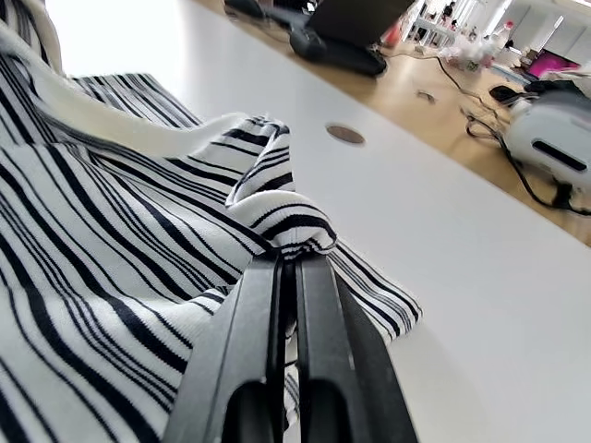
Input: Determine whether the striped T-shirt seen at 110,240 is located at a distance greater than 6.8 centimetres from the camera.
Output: yes
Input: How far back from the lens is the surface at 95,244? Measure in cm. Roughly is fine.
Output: The surface at 95,244 sits about 13 centimetres away.
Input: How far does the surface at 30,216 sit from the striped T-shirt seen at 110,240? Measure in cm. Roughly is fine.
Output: Approximately 4 centimetres.
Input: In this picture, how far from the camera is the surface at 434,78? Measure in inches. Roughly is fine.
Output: About 32 inches from the camera.
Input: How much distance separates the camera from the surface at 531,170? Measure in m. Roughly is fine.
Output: I'd estimate 0.46 metres.
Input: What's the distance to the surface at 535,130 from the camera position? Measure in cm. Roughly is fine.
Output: Roughly 42 centimetres from the viewpoint.
